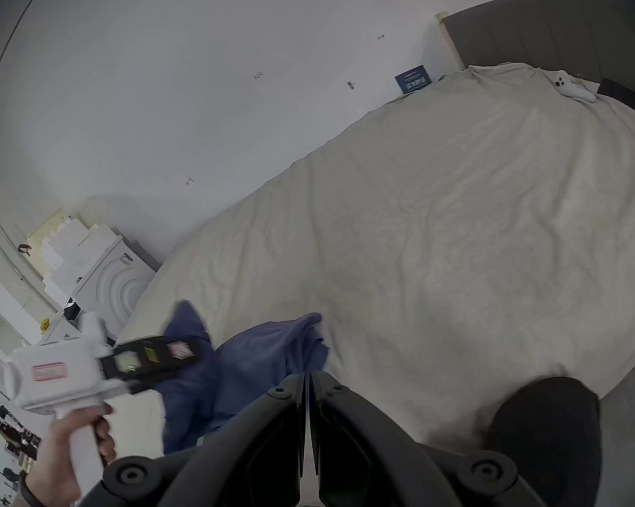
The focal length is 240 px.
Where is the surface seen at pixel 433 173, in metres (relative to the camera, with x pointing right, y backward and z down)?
(0.215, -0.408, -0.150)

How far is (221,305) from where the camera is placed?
0.494 metres

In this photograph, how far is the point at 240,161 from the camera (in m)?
1.194

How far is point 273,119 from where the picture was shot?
108.7cm

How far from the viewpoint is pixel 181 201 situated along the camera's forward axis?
1.286m

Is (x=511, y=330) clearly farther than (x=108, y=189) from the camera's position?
No

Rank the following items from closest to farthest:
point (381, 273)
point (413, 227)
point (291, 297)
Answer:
point (381, 273) < point (413, 227) < point (291, 297)

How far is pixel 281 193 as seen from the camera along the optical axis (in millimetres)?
820

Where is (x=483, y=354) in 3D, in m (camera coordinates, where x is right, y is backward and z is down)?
(0.152, -0.177, 0.089)

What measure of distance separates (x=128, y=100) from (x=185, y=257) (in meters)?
0.985

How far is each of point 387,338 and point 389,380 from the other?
49 millimetres

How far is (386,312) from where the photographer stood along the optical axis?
10.72 inches

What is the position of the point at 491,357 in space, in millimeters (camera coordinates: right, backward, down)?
(157, -170, 90)

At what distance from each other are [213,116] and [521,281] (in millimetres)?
1337

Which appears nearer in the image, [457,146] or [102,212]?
[457,146]

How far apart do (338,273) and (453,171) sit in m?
0.276

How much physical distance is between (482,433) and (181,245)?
4.906 feet

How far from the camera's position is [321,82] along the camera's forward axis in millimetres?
998

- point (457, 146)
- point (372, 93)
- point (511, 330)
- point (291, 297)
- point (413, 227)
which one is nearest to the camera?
point (511, 330)

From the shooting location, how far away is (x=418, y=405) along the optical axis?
180 millimetres

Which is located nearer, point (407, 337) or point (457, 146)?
point (407, 337)

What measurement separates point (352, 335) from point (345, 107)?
1147 millimetres

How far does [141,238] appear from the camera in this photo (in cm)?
139.1
